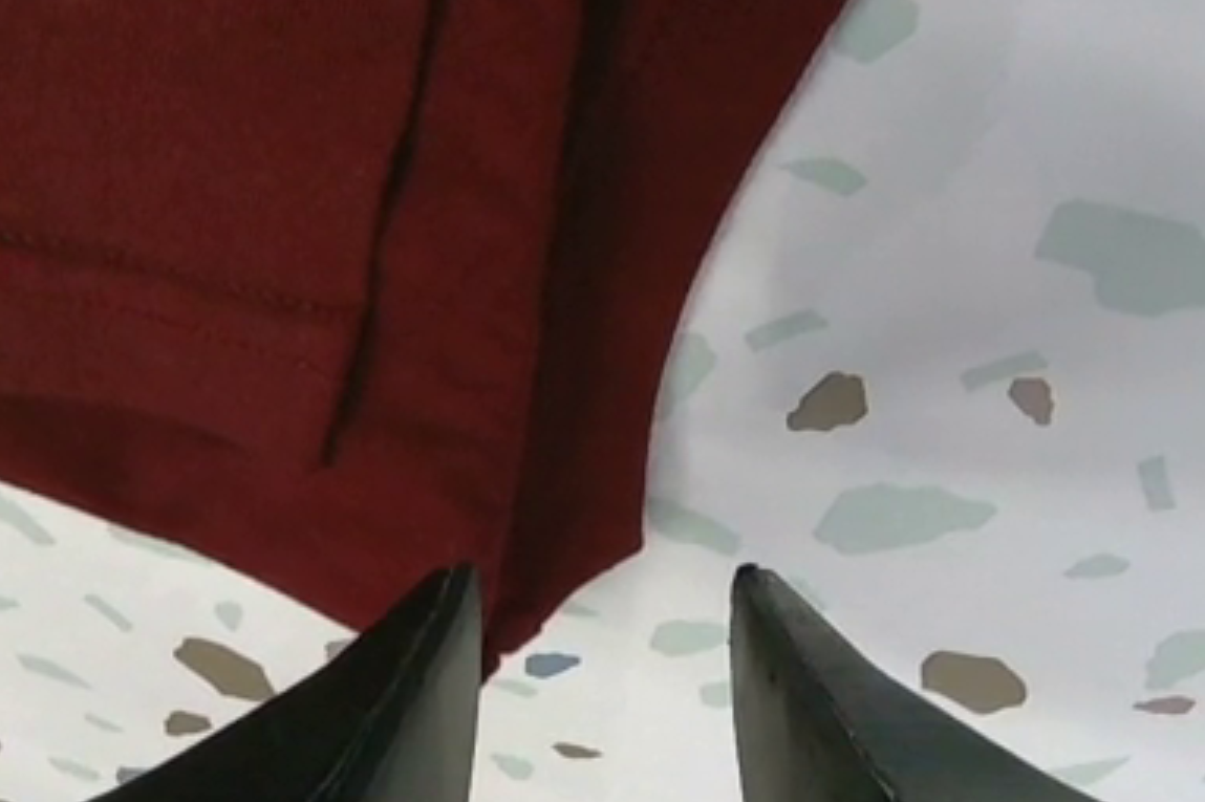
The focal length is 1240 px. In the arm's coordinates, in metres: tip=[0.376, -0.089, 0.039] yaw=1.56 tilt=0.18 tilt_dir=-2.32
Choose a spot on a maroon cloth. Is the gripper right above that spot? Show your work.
Maroon cloth: pixel (215, 89)
Spot straight below the gripper: (630, 431)
Gap right in the image ≈ -0.046 m
Gap up in the image ≈ 0.051 m
Image right, in the arm's axes = (cos(yaw), sin(yaw)) = (cos(1.56), sin(1.56)) = (0.011, 1.000)
Image up, in the arm's axes = (-sin(yaw), cos(yaw)) = (-1.000, 0.011)
Move = gap right × image right + gap up × image up = -0.046 × (0.011, 1.000) + 0.051 × (-1.000, 0.011) = (-0.052, -0.045) m
Target = tip + move = (0.376, -0.089) + (-0.052, -0.045) = (0.324, -0.134) m
Distance to move = √((-0.052)² + (-0.045)²) = 0.069 m
Lined up (within 0.02 m)? 0.069 ≥ 0.02, so no
